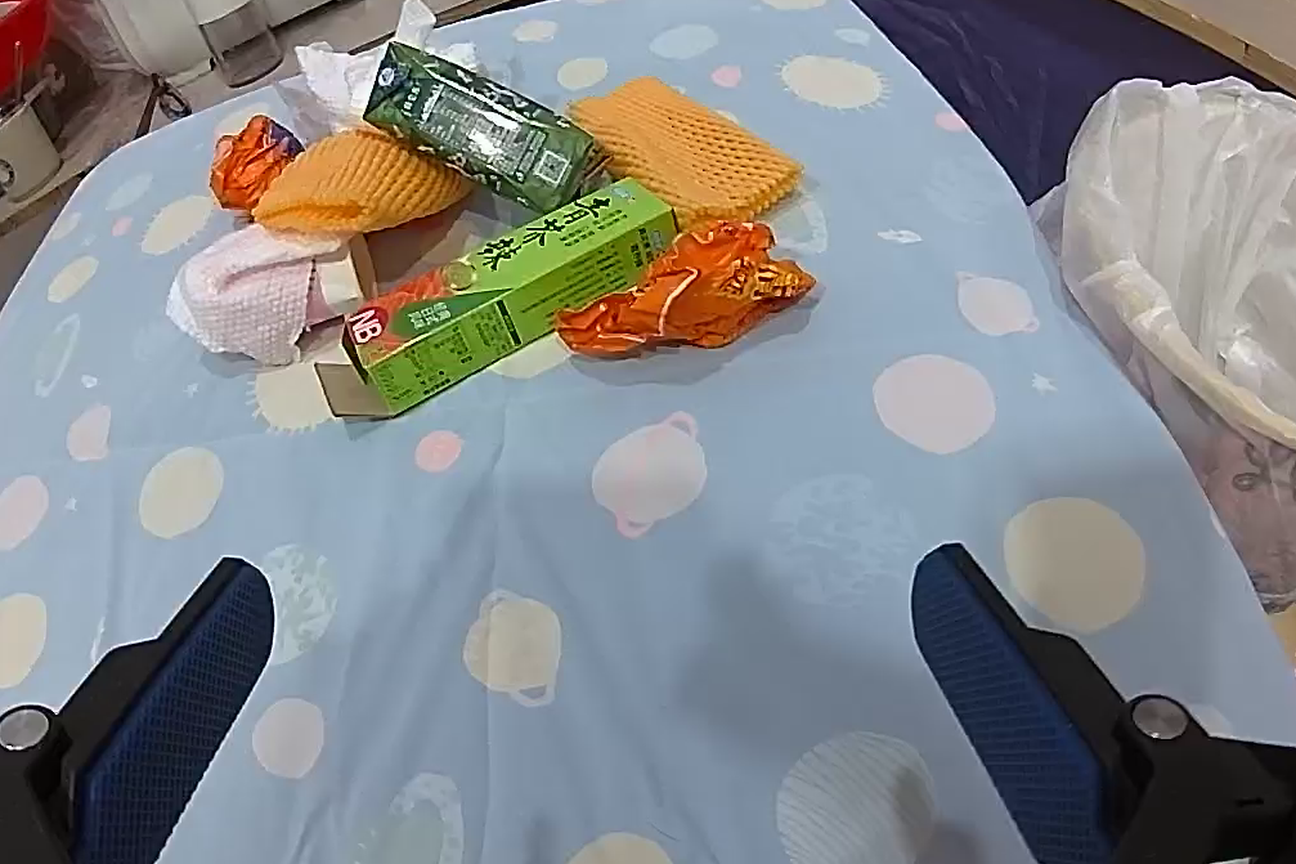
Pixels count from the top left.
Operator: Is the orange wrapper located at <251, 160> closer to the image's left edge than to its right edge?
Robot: yes
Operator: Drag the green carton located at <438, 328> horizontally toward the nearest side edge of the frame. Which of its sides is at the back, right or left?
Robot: right
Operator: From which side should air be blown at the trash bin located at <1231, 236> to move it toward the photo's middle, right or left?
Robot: right
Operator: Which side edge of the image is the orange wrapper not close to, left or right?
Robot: right
